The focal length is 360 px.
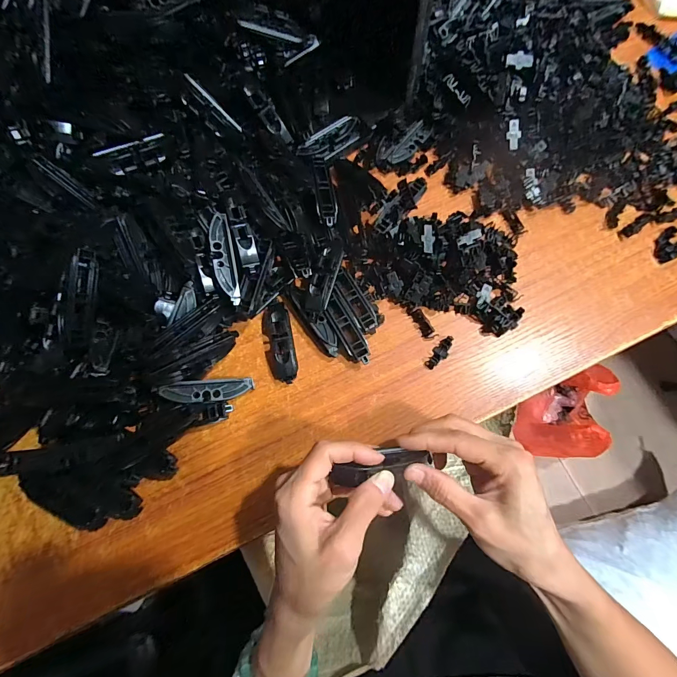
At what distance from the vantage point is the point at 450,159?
390 millimetres

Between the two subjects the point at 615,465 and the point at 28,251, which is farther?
the point at 615,465

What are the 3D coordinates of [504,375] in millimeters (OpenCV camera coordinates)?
(150, 33, 329)

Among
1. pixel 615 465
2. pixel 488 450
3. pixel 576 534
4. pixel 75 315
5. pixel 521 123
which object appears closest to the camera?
pixel 488 450

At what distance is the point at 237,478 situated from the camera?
315 millimetres

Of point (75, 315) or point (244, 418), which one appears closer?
point (75, 315)

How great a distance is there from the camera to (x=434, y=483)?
9.56 inches

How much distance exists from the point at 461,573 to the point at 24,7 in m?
0.632

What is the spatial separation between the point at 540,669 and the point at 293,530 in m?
0.280

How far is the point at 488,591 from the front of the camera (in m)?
0.350

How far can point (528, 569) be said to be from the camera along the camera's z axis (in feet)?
0.740

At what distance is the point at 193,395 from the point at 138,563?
14.2 centimetres

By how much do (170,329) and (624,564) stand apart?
852 millimetres

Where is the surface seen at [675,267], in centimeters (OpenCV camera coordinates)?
(32.4, -6.8, 34.9)

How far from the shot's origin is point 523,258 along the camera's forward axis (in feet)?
1.177

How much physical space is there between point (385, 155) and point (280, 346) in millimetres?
233

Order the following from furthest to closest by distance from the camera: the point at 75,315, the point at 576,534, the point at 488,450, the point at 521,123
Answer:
the point at 576,534
the point at 521,123
the point at 75,315
the point at 488,450

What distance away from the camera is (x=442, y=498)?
0.784ft

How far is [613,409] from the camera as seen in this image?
873mm

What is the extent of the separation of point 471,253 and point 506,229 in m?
0.059

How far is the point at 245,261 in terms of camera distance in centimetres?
31.5

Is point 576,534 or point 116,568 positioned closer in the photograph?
point 116,568

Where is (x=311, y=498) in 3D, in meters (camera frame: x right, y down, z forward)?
(-0.017, 0.101, 0.230)
